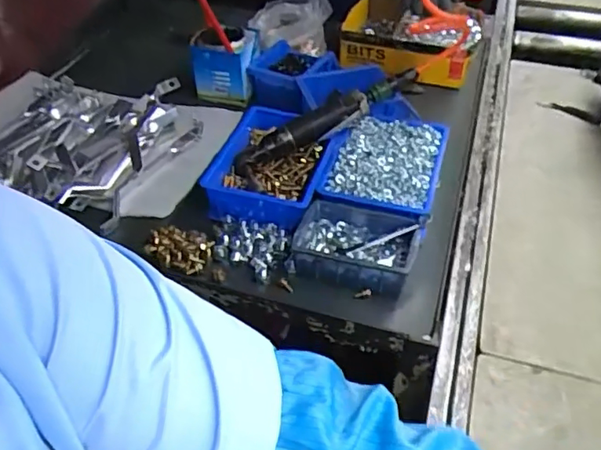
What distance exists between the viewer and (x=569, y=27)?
131.4 cm

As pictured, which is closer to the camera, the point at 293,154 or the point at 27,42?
the point at 293,154

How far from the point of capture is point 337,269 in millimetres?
657

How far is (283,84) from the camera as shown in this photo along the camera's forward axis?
0.911 metres

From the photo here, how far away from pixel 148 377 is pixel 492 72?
0.992 metres

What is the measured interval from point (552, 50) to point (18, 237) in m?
1.249

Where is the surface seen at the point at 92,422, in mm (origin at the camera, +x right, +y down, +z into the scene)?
(-86, 82, 228)

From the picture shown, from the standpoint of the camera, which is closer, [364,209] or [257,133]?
[364,209]

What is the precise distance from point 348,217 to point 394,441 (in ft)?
1.519

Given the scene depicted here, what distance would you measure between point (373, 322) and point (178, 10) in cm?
94.4

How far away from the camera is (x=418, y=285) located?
671mm

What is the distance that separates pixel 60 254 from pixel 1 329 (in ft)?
0.132

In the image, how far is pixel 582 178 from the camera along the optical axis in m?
0.853

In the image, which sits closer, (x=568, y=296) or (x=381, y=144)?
(x=568, y=296)

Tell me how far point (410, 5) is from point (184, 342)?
93.2 cm

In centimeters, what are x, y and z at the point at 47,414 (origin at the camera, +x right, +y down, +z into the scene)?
(-10.2, 7.6, 22.1)

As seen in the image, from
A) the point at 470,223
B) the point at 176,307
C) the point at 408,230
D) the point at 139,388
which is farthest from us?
the point at 470,223

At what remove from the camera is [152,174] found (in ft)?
2.673

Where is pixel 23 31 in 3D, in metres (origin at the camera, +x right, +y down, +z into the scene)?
(-0.866, -0.606, 1.723)

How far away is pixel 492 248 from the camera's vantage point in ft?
2.449

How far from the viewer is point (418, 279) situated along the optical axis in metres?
0.679

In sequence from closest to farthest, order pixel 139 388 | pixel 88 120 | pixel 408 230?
pixel 139 388
pixel 408 230
pixel 88 120

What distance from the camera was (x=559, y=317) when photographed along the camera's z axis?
65.3 cm
